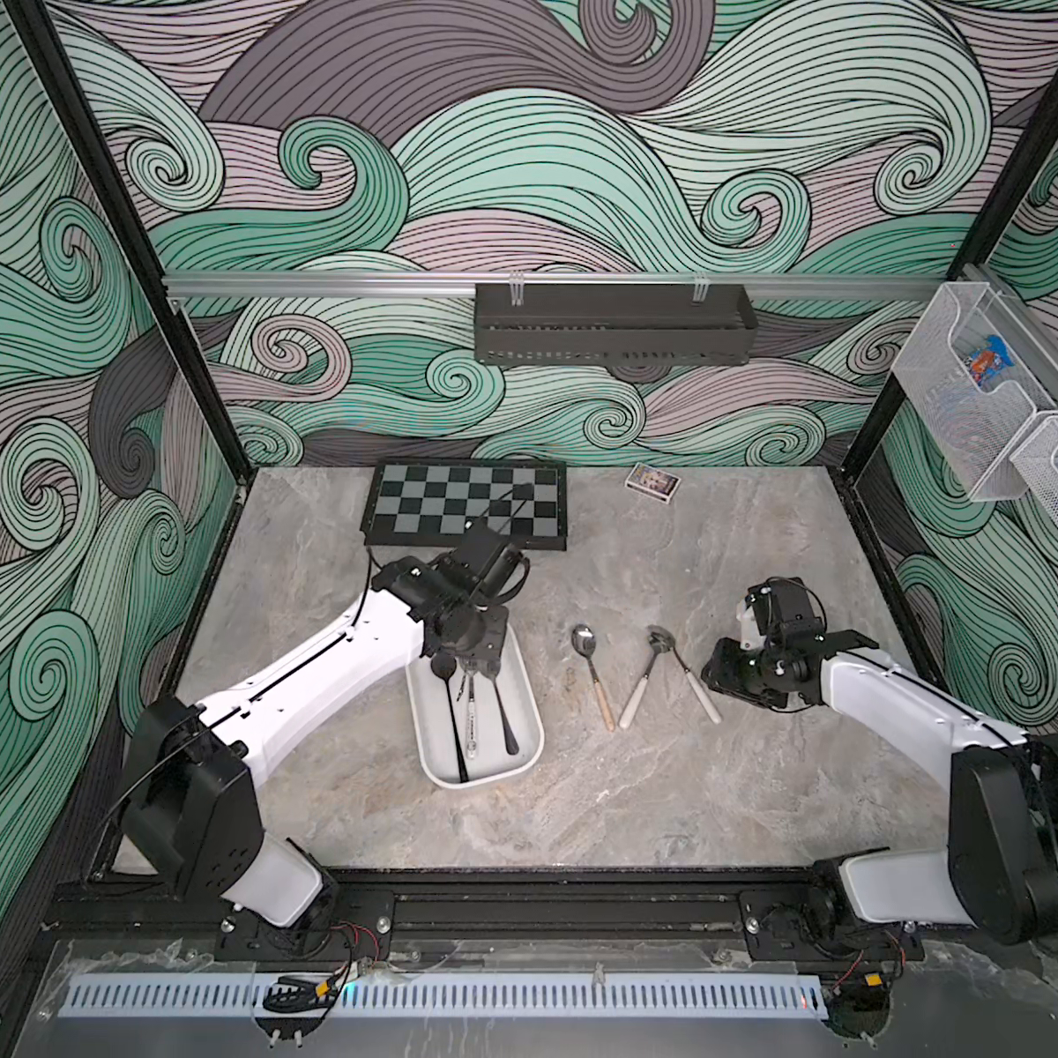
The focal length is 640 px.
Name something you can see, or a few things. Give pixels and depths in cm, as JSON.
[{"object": "blue red item in bin", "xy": [987, 364], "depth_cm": 84.8}, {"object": "white slotted cable duct", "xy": [490, 994], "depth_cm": 71.2}, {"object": "aluminium back rail", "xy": [556, 279], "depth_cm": 95.9}, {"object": "small card box", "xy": [660, 485], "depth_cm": 119.9}]
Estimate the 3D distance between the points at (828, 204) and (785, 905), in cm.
92.1
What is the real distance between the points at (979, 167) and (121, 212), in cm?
116.2
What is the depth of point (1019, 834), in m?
0.43
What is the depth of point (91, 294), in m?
0.85
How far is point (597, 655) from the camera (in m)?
0.99
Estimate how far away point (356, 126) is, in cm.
82.6
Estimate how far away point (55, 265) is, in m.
0.79
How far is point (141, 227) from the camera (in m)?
0.91
